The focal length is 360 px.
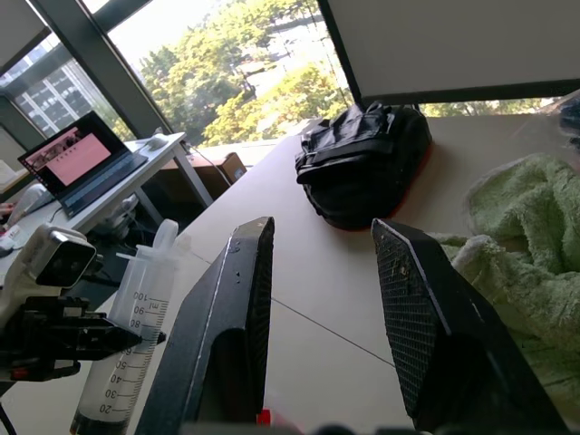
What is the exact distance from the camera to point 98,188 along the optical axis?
1.066 metres

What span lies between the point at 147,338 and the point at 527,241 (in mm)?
339

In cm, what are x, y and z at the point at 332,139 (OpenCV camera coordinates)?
(7.1, -11.3, 52.1)

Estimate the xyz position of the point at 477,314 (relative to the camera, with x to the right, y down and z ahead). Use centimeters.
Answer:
(3.3, 1.6, 6.3)

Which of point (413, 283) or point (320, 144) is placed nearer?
point (413, 283)

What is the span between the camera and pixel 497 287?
0.263 m

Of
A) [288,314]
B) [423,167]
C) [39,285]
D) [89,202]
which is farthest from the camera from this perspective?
[89,202]

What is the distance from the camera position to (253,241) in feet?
0.262

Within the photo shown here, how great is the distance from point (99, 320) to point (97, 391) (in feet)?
0.175

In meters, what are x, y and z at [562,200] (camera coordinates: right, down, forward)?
(0.223, -0.015, 0.291)

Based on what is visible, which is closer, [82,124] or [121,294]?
[121,294]

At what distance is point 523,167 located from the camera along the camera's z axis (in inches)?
13.83

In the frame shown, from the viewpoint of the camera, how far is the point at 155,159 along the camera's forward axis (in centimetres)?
106.9

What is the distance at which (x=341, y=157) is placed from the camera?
0.471m

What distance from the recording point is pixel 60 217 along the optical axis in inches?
41.16

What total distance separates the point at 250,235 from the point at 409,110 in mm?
508

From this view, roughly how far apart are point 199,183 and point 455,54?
0.853 metres

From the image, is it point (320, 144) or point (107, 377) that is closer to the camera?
point (107, 377)

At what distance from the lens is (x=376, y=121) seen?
492 millimetres

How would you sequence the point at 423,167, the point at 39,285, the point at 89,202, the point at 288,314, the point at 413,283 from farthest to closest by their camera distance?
the point at 89,202, the point at 423,167, the point at 288,314, the point at 39,285, the point at 413,283

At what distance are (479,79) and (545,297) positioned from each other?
48.2cm

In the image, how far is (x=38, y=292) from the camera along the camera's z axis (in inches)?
11.08

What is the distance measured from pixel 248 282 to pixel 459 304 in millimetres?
38
